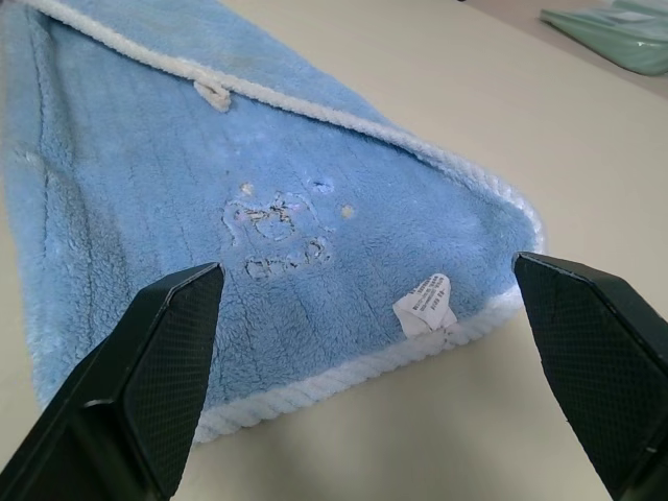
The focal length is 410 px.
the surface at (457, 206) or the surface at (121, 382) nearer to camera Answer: The surface at (121, 382)
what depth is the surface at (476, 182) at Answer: 214 millimetres
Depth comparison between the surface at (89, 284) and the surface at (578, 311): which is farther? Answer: The surface at (89, 284)
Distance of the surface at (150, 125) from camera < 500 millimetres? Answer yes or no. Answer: Yes
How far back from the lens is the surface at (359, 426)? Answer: 127 millimetres
